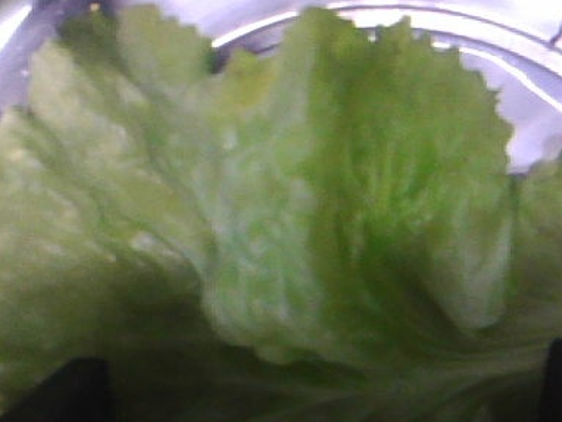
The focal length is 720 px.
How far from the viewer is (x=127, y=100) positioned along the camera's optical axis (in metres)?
0.107

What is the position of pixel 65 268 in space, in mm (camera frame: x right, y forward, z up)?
(-32, 112, -9)

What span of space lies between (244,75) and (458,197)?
0.035 metres

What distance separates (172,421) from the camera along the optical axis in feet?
0.364

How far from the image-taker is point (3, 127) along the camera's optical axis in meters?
0.112

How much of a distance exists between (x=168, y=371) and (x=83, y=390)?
13 mm

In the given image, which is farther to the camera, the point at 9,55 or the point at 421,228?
the point at 9,55

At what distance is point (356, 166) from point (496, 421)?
0.045 m

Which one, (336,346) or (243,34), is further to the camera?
(243,34)

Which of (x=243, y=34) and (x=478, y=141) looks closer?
(x=478, y=141)

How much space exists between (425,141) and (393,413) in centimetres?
4.1

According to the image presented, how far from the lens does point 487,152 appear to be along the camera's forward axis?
104 mm

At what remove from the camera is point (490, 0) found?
12.9cm

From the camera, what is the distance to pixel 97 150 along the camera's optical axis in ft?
0.357

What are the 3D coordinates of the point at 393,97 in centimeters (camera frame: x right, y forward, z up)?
(1.6, 10.2, 1.6)

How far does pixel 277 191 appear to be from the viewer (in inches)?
3.92

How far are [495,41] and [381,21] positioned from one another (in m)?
0.021

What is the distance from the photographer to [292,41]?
0.321 feet

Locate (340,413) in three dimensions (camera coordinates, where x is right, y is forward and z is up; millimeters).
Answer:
(9, 107, -30)

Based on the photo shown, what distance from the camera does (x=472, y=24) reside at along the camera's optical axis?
0.131 metres
